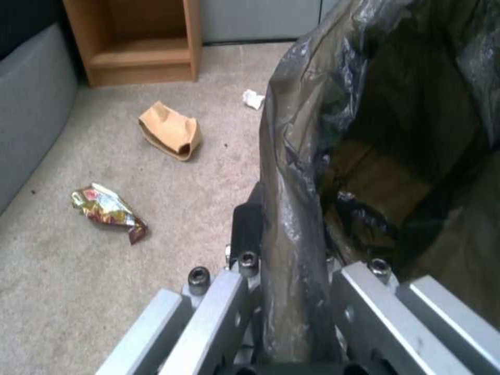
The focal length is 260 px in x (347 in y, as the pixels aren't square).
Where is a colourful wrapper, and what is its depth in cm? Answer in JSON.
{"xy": [101, 204], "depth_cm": 55.3}
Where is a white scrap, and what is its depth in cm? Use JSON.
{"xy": [252, 99], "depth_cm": 83.9}
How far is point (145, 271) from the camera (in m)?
0.479
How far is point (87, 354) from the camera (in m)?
0.393
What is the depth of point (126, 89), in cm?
91.7
